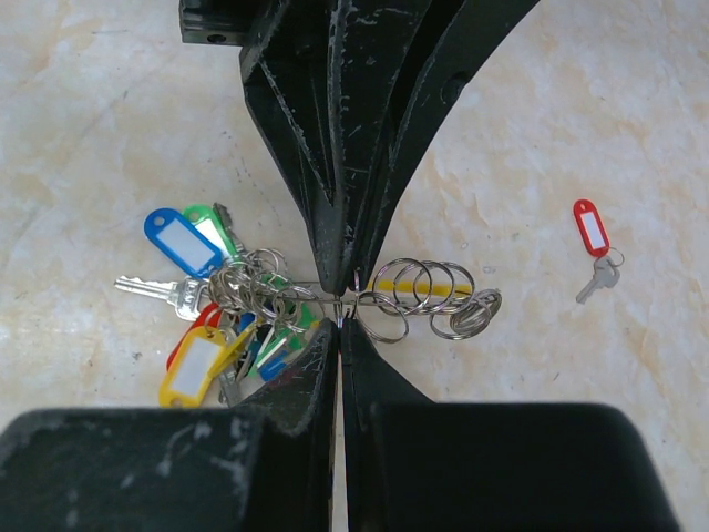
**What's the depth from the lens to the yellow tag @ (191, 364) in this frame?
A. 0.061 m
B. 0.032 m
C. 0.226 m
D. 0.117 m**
C. 0.226 m

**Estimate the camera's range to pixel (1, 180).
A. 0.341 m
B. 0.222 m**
B. 0.222 m

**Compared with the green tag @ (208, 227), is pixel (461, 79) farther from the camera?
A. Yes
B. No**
B. No

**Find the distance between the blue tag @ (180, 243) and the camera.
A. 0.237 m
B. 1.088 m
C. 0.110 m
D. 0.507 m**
A. 0.237 m

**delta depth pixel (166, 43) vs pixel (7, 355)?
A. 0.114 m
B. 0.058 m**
B. 0.058 m

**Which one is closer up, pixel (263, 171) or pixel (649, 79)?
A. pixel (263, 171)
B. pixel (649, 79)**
A. pixel (263, 171)

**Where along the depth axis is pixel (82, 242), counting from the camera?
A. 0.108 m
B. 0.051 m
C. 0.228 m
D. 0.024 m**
C. 0.228 m

